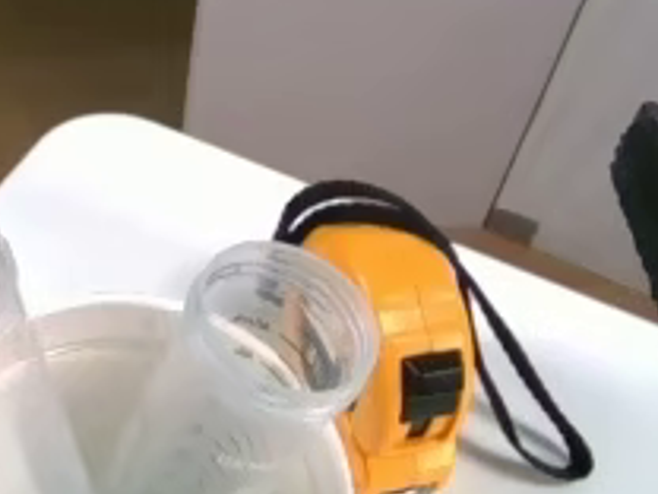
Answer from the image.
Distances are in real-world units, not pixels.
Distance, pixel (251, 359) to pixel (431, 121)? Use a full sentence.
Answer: Pixel (431, 121) lies at a distance from pixel (251, 359) of about 1033 mm.
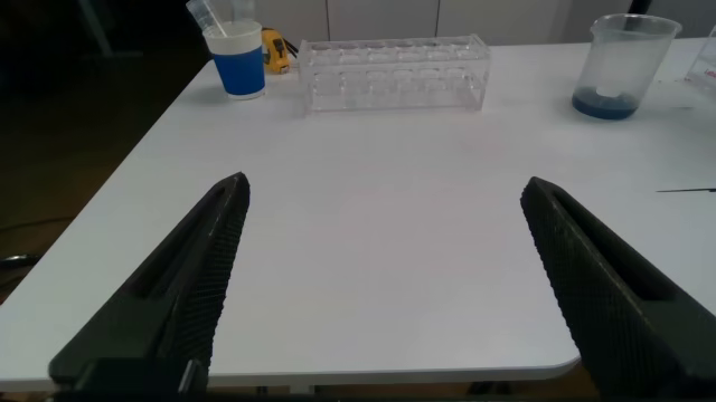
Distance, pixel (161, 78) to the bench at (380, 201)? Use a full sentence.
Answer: The bench at (380, 201) lies at a distance from pixel (161, 78) of about 2743 mm.
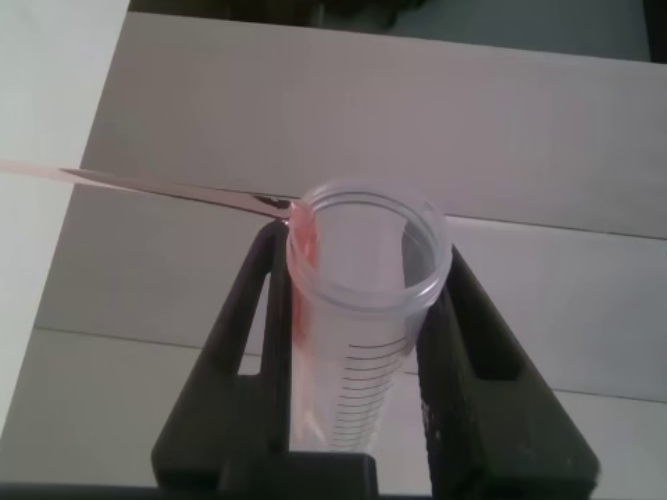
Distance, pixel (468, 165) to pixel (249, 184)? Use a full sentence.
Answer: Pixel (249, 184) lies at a distance from pixel (468, 165) of about 549 mm.
